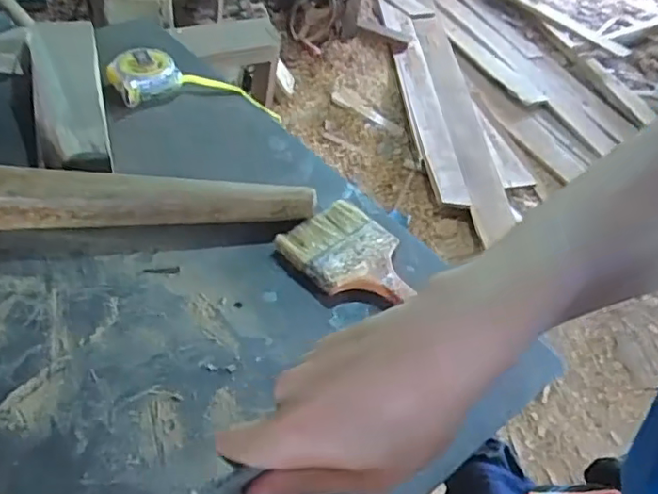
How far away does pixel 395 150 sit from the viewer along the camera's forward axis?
1.946 metres

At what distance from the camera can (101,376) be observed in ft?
1.295

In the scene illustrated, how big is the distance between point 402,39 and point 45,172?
226.5 centimetres

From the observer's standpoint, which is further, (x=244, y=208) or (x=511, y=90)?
(x=511, y=90)

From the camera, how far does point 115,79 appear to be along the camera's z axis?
618 mm

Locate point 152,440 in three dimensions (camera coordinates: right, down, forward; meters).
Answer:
(-0.115, 0.126, 0.372)

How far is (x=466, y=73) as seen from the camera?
2209 mm

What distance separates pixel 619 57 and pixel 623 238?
8.329ft

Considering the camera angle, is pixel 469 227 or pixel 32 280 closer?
pixel 32 280

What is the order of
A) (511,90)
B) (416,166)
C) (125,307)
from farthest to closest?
(511,90) > (416,166) > (125,307)

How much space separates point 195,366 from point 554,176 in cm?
179.8

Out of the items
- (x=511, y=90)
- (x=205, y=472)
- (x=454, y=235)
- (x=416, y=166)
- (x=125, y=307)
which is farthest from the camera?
(x=511, y=90)

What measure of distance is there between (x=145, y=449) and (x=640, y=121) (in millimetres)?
2356

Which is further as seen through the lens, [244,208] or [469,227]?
[469,227]

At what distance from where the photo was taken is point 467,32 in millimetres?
2435

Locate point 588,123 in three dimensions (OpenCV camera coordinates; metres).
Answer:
(0.933, -0.443, 2.173)

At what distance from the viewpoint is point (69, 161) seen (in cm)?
48.9

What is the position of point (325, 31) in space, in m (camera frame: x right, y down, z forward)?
(-0.015, -0.796, 2.162)

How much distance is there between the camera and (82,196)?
464 millimetres

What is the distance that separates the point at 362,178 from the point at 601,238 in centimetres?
154.2

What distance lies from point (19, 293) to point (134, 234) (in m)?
0.103

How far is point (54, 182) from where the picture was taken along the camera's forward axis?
0.460 metres

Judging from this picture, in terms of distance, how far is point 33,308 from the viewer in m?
0.421
